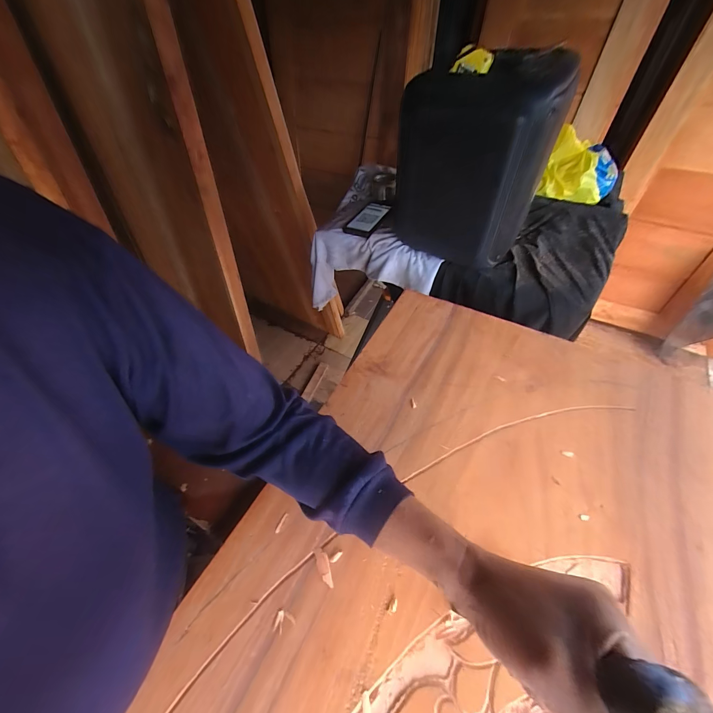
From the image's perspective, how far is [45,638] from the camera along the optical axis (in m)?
0.189

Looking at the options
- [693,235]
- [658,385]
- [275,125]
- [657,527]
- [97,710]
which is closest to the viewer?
[97,710]

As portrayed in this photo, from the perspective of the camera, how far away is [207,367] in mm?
252

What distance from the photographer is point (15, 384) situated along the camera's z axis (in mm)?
154

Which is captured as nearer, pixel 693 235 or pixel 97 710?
pixel 97 710

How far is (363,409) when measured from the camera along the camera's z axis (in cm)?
47.0

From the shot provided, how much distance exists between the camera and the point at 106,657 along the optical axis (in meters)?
0.235

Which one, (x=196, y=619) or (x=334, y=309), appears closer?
(x=196, y=619)

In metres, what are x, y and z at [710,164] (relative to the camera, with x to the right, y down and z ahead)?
(1.386, -0.754, 1.207)

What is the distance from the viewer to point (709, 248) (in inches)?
53.06

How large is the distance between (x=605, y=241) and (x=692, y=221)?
3.834 feet

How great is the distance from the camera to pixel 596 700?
0.510 feet

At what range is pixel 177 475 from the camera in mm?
441

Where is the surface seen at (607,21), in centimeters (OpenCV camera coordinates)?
(94.5, -126.1, 116.1)

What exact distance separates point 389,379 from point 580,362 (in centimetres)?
31.1

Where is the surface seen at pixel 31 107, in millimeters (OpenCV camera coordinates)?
(-579, -444, 549)

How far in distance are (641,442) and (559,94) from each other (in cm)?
51.5

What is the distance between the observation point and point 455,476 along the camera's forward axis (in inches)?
15.88

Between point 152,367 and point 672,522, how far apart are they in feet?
1.837

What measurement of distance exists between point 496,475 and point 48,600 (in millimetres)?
427

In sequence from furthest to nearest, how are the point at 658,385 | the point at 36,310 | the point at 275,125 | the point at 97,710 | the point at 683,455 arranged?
the point at 275,125 > the point at 658,385 > the point at 683,455 > the point at 97,710 > the point at 36,310

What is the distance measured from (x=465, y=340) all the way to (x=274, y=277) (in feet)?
4.524

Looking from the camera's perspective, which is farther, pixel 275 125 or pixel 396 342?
pixel 275 125
